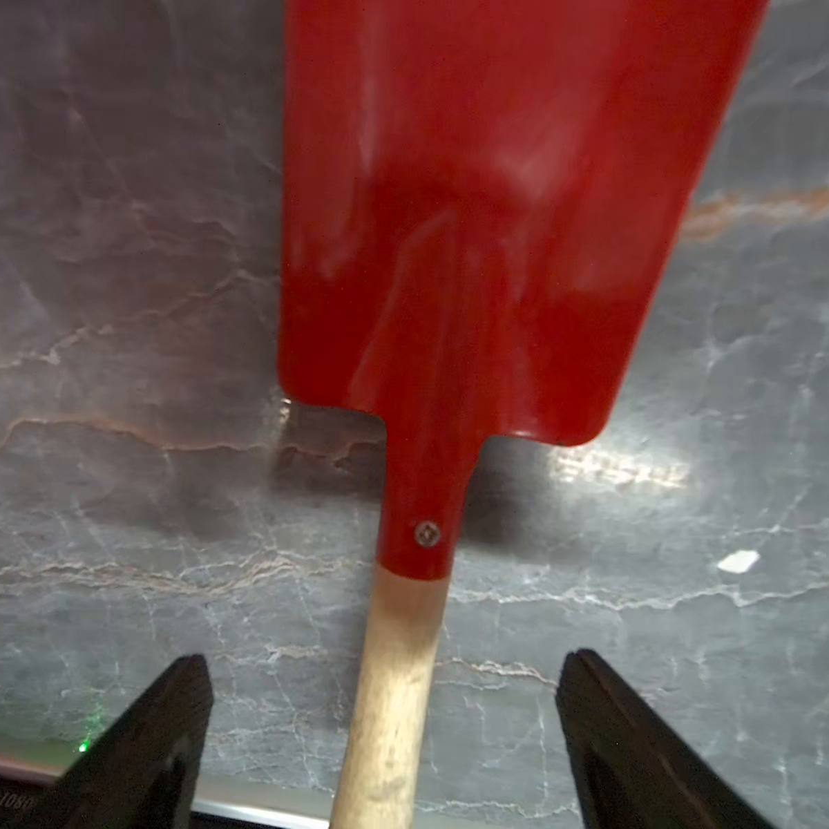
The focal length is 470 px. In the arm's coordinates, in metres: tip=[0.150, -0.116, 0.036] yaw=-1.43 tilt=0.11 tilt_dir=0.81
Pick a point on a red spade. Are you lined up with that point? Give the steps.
Red spade: pixel (480, 215)
Where the gripper would land: (387, 653)
Gap right in the picture: about 0.016 m
Gap up in the picture: about 0.082 m
Picture right, in the arm's axes = (cos(yaw), sin(yaw)) = (cos(-1.43), sin(-1.43)) = (0.140, -0.990)
Picture up, in the arm's axes = (-sin(yaw), cos(yaw)) = (0.990, 0.140)
Move = gap right * picture right + gap up * picture up = 0.016 * (0.140, -0.990) + 0.082 * (0.990, 0.140) = (0.083, -0.004) m
New position = tip + move = (0.150, -0.116) + (0.083, -0.004) = (0.233, -0.120) m
Distance to move = sqrt(0.083^2 + (-0.004)^2) = 0.083 m
Lined up (within 0.02 m)? 0.083 >= 0.02, so no
